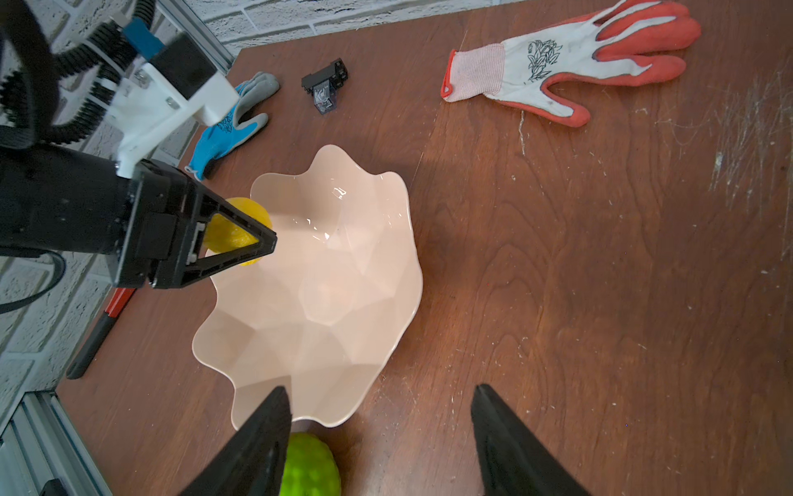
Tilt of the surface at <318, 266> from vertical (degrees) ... 82°
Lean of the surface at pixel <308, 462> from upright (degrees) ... 20°
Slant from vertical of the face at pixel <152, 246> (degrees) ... 12°
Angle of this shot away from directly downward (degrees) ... 29°
